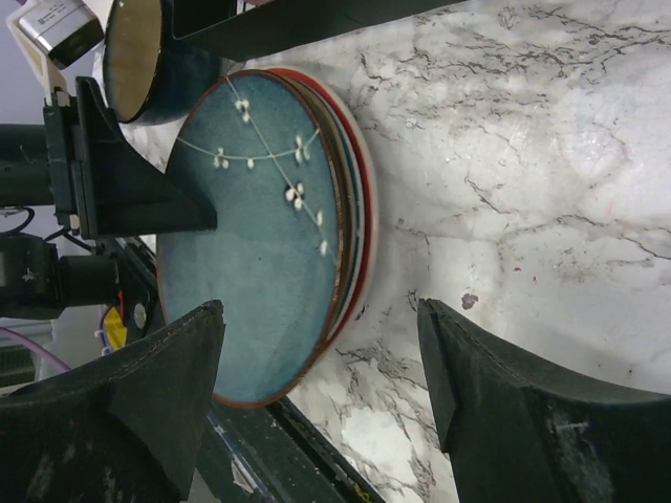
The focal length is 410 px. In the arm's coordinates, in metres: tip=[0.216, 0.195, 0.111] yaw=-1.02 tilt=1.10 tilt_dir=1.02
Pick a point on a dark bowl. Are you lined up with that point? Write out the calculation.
Dark bowl: pixel (135, 52)
Going straight down, the gripper lands at: (452, 294)
Error right in the image ≈ -0.245 m
Error up in the image ≈ 0.202 m
Image right, in the arm's axes = (cos(yaw), sin(yaw)) = (cos(-1.02), sin(-1.02)) = (0.523, -0.852)
Image up, in the arm's axes = (-sin(yaw), cos(yaw)) = (0.852, 0.523)
Move = error right × image right + error up × image up = -0.245 × (0.523, -0.852) + 0.202 × (0.852, 0.523) = (0.044, 0.314) m
Target = tip + move = (0.216, 0.195) + (0.044, 0.314) = (0.260, 0.509) m
Distance to move = √(0.044² + 0.314²) = 0.317 m
Lined up (within 0.02 m)? 0.317 ≥ 0.02, so no
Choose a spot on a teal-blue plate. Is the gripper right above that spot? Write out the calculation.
Teal-blue plate: pixel (258, 241)
Going straight down, the gripper lands at: (452, 294)
Error right in the image ≈ -0.108 m
Error up in the image ≈ 0.034 m
Image right, in the arm's axes = (cos(yaw), sin(yaw)) = (cos(-1.02), sin(-1.02)) = (0.523, -0.852)
Image up, in the arm's axes = (-sin(yaw), cos(yaw)) = (0.852, 0.523)
Move = error right × image right + error up × image up = -0.108 × (0.523, -0.852) + 0.034 × (0.852, 0.523) = (-0.028, 0.110) m
Target = tip + move = (0.216, 0.195) + (-0.028, 0.110) = (0.188, 0.305) m
Distance to move = √((-0.028)² + 0.110²) = 0.114 m
Lined up (within 0.02 m)? 0.114 ≥ 0.02, so no
